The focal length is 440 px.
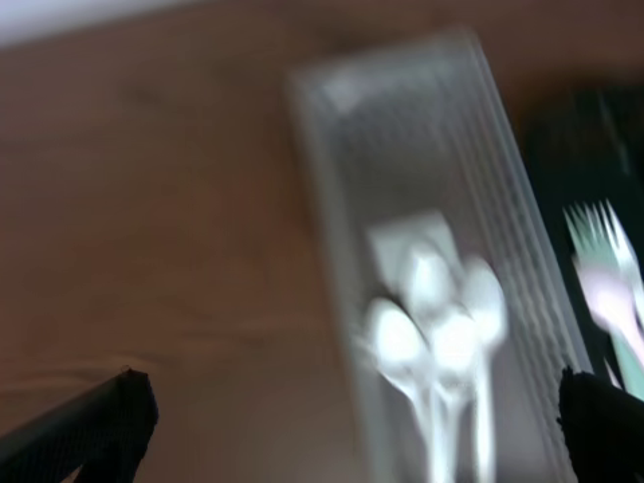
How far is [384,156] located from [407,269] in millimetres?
98

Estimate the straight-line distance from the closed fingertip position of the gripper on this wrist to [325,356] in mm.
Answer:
247

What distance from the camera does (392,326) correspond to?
32.4 cm

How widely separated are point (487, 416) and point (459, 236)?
0.136 meters

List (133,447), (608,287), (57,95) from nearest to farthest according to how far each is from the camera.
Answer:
(133,447)
(608,287)
(57,95)

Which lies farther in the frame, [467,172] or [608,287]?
[467,172]

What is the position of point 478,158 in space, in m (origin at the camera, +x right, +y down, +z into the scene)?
(0.128, -0.068, 0.349)

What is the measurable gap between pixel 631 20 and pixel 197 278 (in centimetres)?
43.8

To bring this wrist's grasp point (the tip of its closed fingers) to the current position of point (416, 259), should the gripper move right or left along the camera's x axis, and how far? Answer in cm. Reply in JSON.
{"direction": "right", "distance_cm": 7.0}

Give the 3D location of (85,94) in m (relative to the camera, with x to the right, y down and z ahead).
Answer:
(-0.223, -0.139, 0.425)

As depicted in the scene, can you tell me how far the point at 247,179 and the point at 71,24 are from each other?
0.253 m

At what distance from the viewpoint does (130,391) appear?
0.090 m

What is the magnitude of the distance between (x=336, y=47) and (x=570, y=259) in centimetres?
27.2

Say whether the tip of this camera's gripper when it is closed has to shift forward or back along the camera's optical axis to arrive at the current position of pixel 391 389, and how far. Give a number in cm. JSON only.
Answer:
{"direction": "forward", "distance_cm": 22.7}

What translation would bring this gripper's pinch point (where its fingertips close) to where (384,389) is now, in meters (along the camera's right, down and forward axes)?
(0.041, 0.077, 0.228)

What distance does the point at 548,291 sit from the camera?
0.312 m

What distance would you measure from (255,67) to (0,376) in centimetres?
33.8

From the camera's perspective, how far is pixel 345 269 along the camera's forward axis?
0.349 meters

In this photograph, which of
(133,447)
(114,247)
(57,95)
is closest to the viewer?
(133,447)

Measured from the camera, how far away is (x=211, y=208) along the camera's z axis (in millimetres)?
379

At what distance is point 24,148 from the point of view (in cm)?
42.1

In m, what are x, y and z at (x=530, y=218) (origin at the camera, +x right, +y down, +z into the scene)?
(0.161, -0.018, 0.326)

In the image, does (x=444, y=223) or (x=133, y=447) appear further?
(x=444, y=223)

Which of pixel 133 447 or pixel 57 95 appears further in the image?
pixel 57 95

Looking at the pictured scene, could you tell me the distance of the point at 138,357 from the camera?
0.357 meters

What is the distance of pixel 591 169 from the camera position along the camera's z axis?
32.8 cm

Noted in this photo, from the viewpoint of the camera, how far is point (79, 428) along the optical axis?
0.074 m
